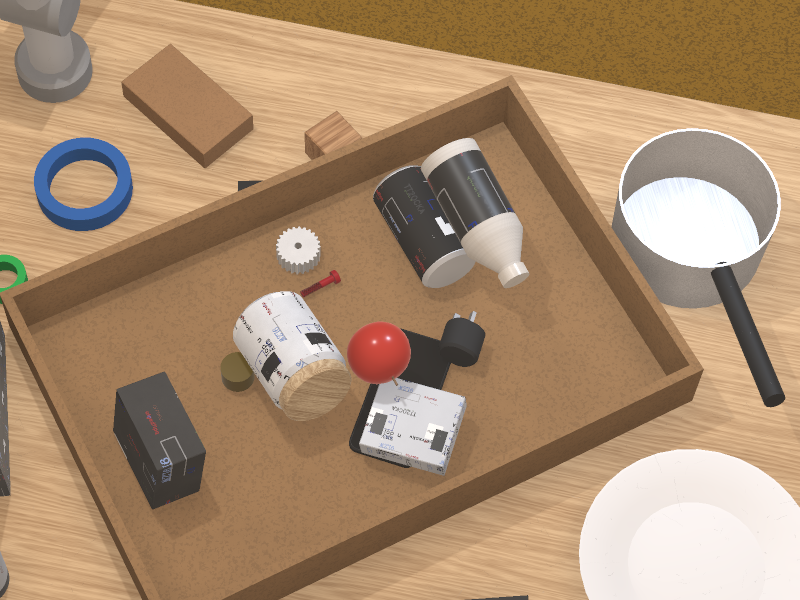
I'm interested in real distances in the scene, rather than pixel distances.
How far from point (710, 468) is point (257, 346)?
0.477 meters

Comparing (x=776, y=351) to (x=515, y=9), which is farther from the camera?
(x=515, y=9)

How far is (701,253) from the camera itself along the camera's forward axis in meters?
2.191

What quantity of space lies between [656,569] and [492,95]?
547 millimetres

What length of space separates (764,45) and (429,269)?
1.604 feet

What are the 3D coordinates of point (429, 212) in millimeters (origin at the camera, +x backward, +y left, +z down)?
(-2130, -31, -92)

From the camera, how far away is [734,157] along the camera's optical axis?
2175 millimetres

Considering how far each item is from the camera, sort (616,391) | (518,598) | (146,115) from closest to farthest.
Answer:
(518,598) → (616,391) → (146,115)

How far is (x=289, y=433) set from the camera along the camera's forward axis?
207.8 centimetres

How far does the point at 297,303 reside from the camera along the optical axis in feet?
6.746

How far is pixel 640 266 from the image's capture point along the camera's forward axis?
6.989ft

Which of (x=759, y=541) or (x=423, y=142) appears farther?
(x=423, y=142)

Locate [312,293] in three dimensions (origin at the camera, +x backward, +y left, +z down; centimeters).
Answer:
(-215.5, 9.3, -0.7)

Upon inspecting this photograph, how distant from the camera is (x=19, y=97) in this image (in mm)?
2264

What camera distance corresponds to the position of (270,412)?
2.089m

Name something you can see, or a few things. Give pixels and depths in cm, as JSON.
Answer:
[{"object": "can", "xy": [421, 227], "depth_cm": 212.4}, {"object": "box", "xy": [413, 425], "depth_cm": 203.9}]

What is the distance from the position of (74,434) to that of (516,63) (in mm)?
749

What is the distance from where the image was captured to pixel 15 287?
2067mm
